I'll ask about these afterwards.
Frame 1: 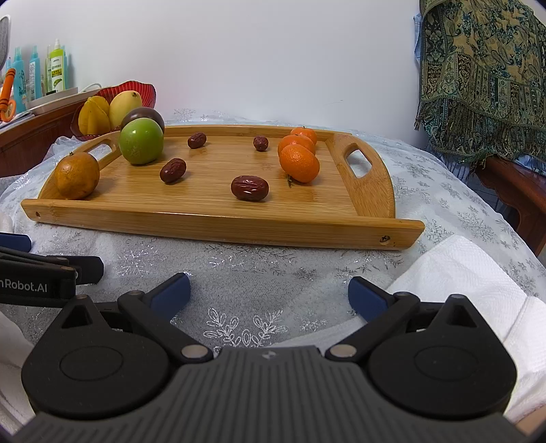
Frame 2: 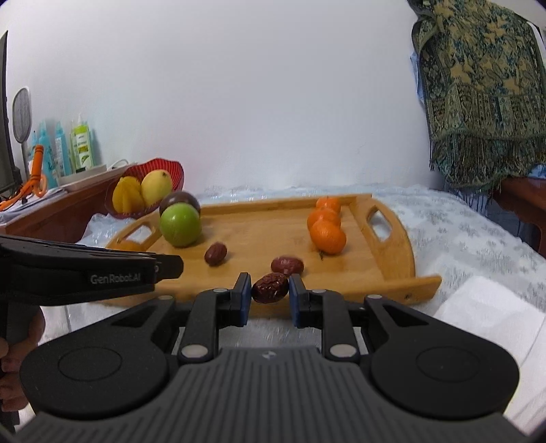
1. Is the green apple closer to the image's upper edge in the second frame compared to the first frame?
no
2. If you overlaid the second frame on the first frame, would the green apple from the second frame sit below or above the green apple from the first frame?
below
